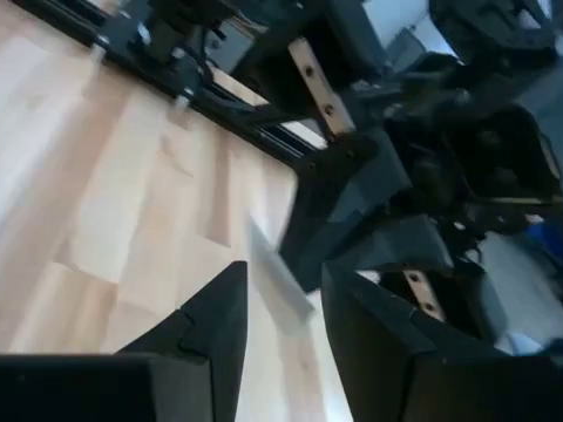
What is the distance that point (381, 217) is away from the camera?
0.596ft

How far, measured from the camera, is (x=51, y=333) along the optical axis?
0.201 m

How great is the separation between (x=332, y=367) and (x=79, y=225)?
0.780 ft

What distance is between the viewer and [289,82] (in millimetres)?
202

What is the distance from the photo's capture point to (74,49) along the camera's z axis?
400mm

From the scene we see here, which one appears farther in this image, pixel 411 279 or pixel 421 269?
pixel 411 279

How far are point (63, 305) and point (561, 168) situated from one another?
256 mm

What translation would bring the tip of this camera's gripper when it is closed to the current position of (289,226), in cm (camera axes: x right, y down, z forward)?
(0.2, -1.3, 7.1)

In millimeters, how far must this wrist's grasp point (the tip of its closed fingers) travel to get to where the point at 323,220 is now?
61

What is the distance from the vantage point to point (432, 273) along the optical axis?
207 millimetres

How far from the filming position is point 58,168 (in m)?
0.280

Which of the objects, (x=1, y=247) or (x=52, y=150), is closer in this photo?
(x=1, y=247)

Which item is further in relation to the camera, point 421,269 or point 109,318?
point 109,318

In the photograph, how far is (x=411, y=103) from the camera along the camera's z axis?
205mm

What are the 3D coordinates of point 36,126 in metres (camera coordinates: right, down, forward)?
(-0.199, -0.069, 0.294)

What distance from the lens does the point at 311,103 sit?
0.204 metres

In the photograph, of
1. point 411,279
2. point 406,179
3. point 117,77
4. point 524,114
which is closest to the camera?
point 524,114

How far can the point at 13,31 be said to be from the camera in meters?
0.354

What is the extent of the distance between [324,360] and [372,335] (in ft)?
0.916

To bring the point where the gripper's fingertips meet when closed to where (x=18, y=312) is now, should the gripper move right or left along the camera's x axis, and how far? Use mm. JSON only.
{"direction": "left", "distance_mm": 146}

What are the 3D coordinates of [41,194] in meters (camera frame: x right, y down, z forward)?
(-0.170, -0.012, 0.256)

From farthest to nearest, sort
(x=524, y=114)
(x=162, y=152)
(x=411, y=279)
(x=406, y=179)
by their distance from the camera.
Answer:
1. (x=162, y=152)
2. (x=411, y=279)
3. (x=406, y=179)
4. (x=524, y=114)

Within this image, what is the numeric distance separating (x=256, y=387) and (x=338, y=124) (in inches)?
7.46

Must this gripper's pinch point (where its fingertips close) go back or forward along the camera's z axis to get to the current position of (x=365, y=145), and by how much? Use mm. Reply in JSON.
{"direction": "forward", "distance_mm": 64}

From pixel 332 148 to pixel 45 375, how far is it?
0.547 feet

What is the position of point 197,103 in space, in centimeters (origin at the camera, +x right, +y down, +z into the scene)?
(-10.8, -13.7, 48.0)

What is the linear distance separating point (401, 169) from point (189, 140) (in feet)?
1.007
